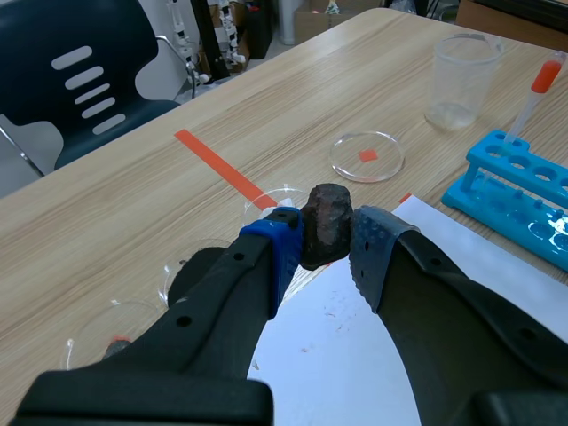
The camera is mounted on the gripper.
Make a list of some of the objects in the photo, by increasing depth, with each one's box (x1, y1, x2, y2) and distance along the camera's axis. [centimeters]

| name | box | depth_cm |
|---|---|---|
| dropper with red bulb | [504, 51, 567, 144] | 25.8 |
| white paper sheet | [248, 197, 568, 426] | 28.8 |
| small gray stone | [103, 339, 130, 359] | 30.6 |
| clear petri dish | [61, 300, 160, 369] | 32.7 |
| clear petri dish | [158, 239, 231, 307] | 36.6 |
| blue test tube rack | [442, 130, 568, 271] | 36.6 |
| clear plastic cup | [425, 34, 503, 130] | 38.5 |
| clear petri dish | [242, 185, 309, 226] | 40.5 |
| clear petri dish | [330, 131, 404, 183] | 43.7 |
| cardboard box | [456, 0, 568, 51] | 85.7 |
| dark blue chair | [0, 0, 178, 169] | 86.7 |
| cardboard box | [199, 32, 250, 74] | 193.9 |

